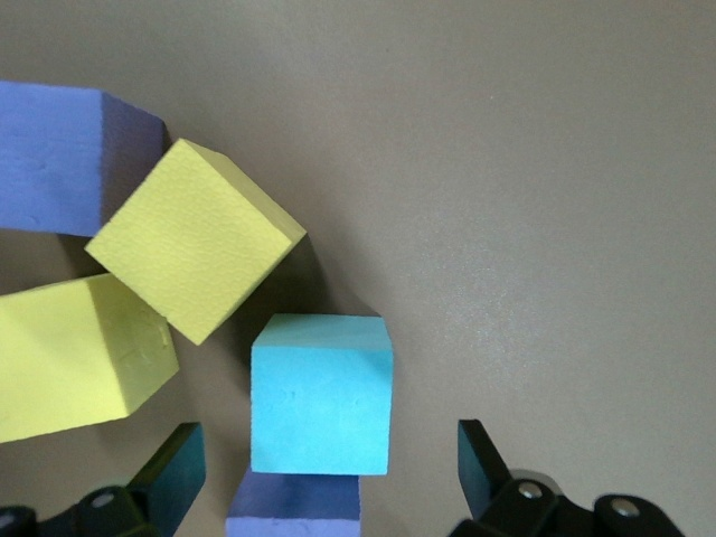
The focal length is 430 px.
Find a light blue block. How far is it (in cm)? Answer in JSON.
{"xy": [321, 368], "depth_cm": 18.5}
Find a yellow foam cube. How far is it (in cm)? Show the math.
Position in the image: (87, 351)
Opposite edges: (64, 283), (93, 423)
Size in pixels = sqrt((93 - 64)^2 + (423 - 283)^2) = 143 px
True size: about 6.3 cm
Distance from the camera = focal length * true size / size in pixels = 430 * 6.3 / 143 = 18.9 cm
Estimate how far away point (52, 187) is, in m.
0.17
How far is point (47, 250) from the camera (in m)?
0.23
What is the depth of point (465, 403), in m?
0.25
